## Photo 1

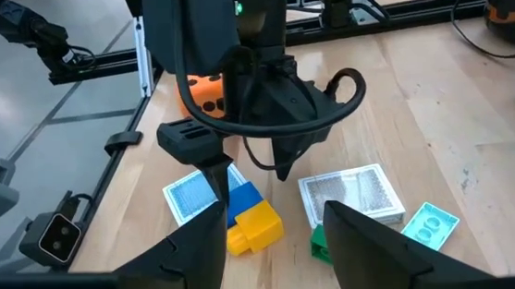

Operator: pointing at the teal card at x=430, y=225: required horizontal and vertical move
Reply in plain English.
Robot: 0.16 m to the right and 0.10 m down to line up with the teal card at x=430, y=225.
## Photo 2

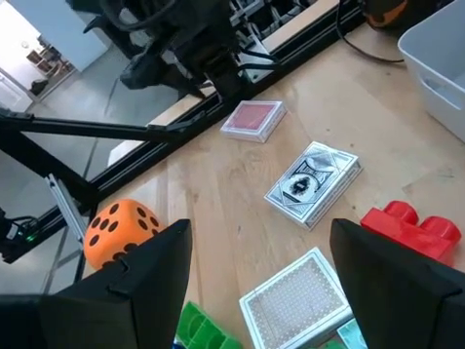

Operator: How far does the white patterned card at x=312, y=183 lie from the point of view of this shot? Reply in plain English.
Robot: Looks like 0.33 m.
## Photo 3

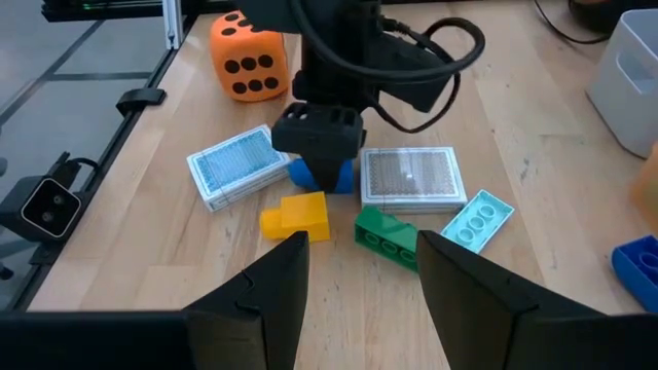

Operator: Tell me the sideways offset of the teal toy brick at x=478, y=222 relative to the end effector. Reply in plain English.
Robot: Something like 0.12 m to the right.
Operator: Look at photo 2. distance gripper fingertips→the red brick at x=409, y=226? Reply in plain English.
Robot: 0.18 m away.
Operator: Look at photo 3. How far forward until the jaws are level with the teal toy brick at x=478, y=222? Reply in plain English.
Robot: 0.16 m or so.
